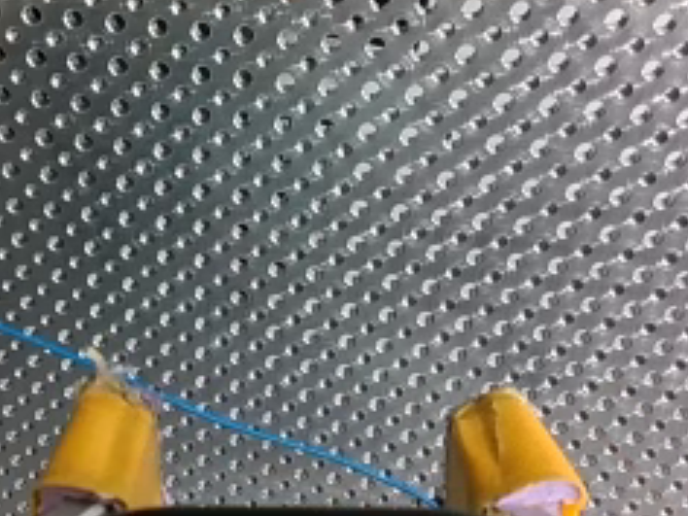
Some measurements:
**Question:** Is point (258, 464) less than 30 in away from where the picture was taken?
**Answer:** yes

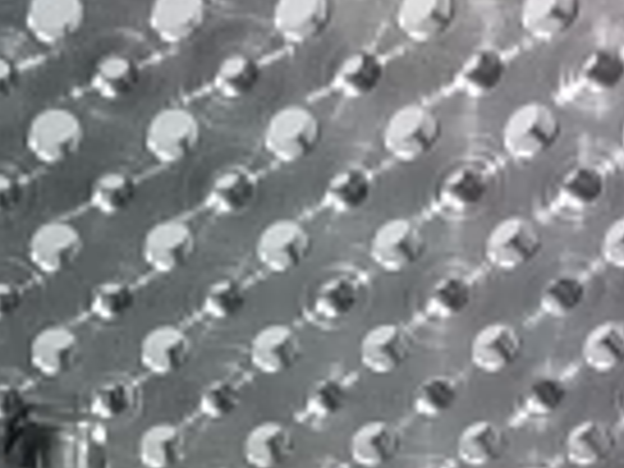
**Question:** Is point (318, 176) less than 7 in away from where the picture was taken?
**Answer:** no

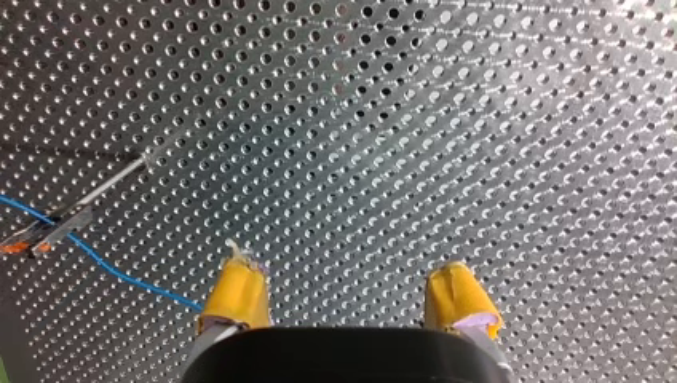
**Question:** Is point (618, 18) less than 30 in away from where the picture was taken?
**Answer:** yes

